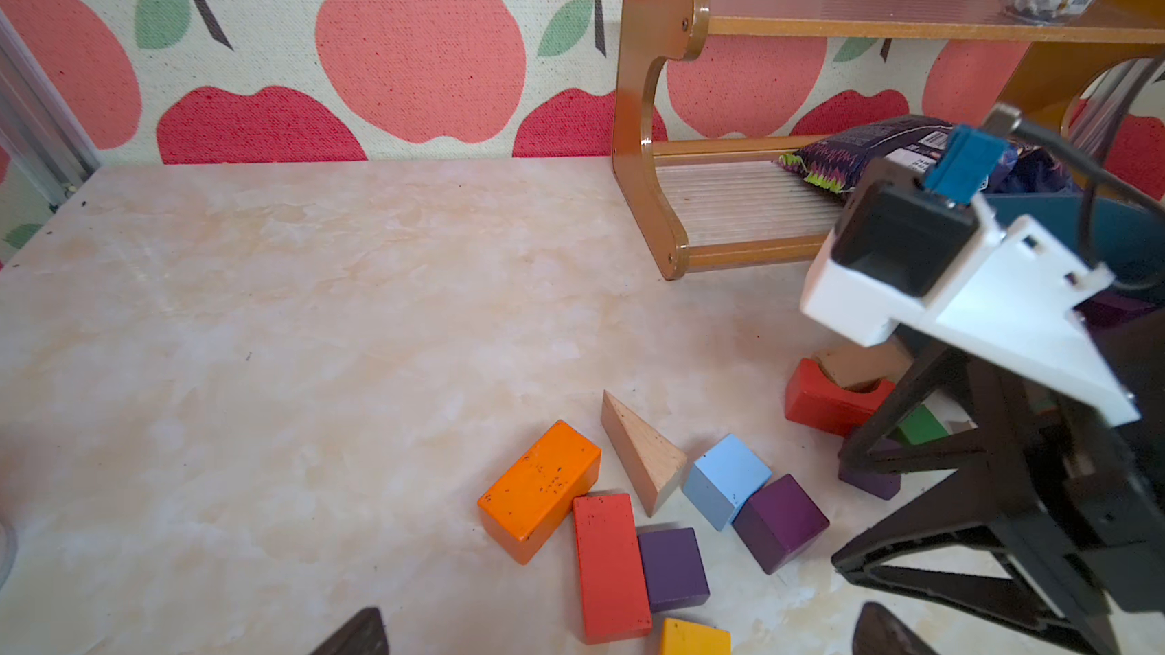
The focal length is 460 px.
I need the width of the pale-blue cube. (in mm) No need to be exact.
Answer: around 40 mm
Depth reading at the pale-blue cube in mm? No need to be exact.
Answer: around 235 mm
